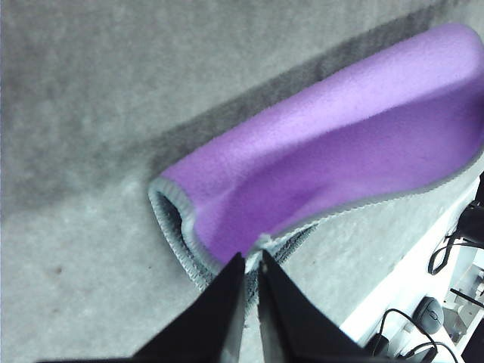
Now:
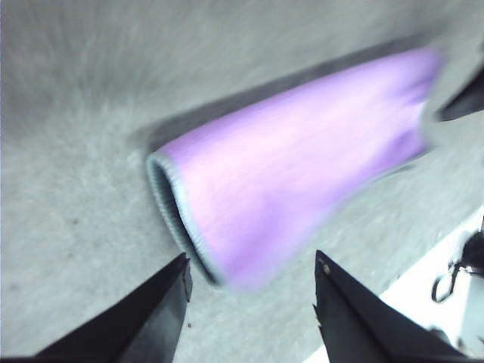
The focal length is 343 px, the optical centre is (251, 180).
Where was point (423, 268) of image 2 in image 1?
[424, 245]
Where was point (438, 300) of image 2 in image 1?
[433, 272]
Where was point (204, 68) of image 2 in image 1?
[212, 58]
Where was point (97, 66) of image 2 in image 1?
[71, 67]
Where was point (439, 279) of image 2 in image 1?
[435, 253]
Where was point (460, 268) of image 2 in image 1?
[456, 239]
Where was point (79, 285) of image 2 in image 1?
[71, 339]
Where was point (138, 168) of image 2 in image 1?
[135, 192]
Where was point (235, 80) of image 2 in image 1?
[249, 70]
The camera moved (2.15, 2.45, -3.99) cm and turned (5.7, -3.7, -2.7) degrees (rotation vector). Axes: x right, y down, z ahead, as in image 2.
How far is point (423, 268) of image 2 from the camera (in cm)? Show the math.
Same point in image 1: (424, 245)
Lens distortion: small
With the camera's turn undone = (424, 245) rotated by (-5.7, 3.7, 2.7) degrees = (453, 293)
Disparity in x = 453 - 423 = 30 px
Pixels from centre = 453 - 251 = 202 px
Depth = (focal length * move right - pixels from centre * move ahead) / disparity = (343 * 2.15 - 202 * (-3.99)) / 30 = (737.45 - (-805.98)) / 30 = 1543.43 / 30 = 51.4 cm
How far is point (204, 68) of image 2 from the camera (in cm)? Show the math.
Same point in image 1: (212, 58)
Lens distortion: small
With the camera's turn undone = (212, 58) rotated by (-5.7, 3.7, 2.7) degrees = (240, 95)
Disparity in x = 240 - 204 = 36 px
Pixels from centre = 240 - 251 = -11 px
Depth = (focal length * move right - pixels from centre * move ahead) / disparity = (343 * 2.15 - (-11) * (-3.99)) / 36 = (737.45 - 43.89) / 36 = 693.56 / 36 = 19.3 cm
